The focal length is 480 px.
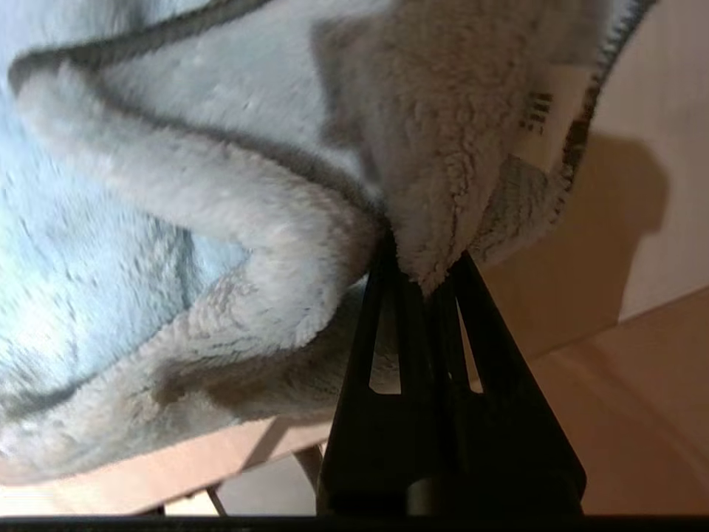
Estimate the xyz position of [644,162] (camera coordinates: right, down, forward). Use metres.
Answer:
(0.105, -0.038, 0.167)

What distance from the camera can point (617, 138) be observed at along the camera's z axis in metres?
0.163

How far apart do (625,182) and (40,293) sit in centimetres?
19.7

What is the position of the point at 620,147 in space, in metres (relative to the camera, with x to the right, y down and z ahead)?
(0.094, -0.042, 0.164)

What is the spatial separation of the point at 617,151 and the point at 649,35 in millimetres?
38

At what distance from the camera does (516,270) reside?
0.576 ft

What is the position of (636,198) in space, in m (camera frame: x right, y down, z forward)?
(0.104, -0.025, 0.170)

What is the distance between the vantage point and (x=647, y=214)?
6.81 inches

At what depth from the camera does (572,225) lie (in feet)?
0.562

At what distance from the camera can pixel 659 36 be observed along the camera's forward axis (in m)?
0.154

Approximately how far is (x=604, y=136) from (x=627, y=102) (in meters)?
0.014

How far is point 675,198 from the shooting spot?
0.173m

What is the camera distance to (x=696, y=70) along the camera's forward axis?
0.157 meters

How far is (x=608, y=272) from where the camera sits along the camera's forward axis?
0.594 ft

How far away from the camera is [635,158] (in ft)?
0.544
